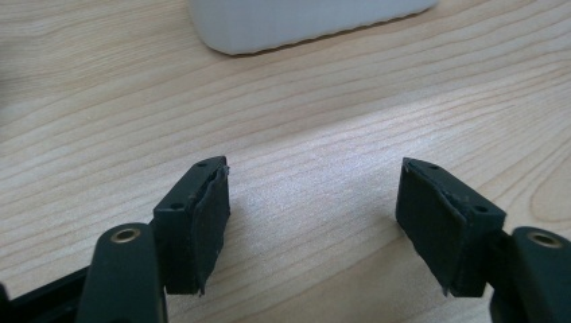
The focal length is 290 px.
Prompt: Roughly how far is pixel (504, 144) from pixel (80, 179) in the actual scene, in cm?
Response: 17.5

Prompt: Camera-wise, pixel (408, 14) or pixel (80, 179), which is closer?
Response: pixel (80, 179)

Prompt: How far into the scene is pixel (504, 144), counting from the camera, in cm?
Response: 12.5

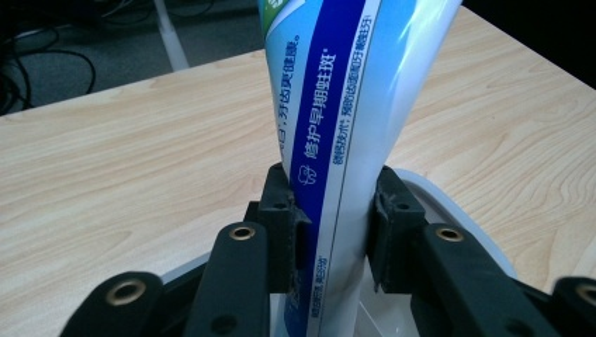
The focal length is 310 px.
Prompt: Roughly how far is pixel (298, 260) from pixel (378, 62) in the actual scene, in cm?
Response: 5.7

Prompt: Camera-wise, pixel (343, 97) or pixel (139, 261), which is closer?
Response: pixel (343, 97)

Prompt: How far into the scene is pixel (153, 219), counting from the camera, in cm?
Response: 24.0

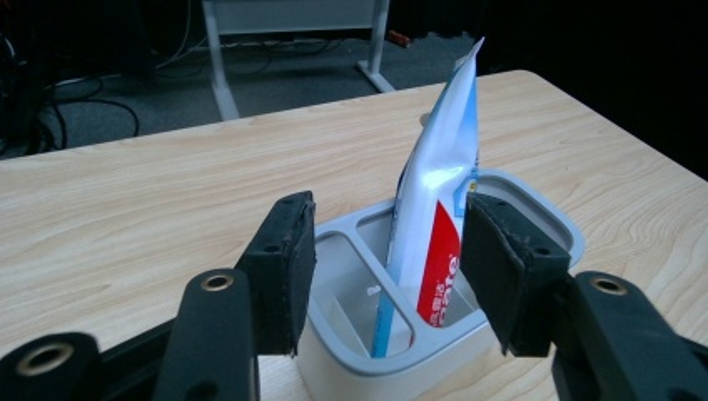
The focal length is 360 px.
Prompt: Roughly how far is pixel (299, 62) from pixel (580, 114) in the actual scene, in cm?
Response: 161.5

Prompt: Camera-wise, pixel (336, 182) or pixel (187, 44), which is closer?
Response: pixel (336, 182)

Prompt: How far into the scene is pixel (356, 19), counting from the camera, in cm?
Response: 163.4

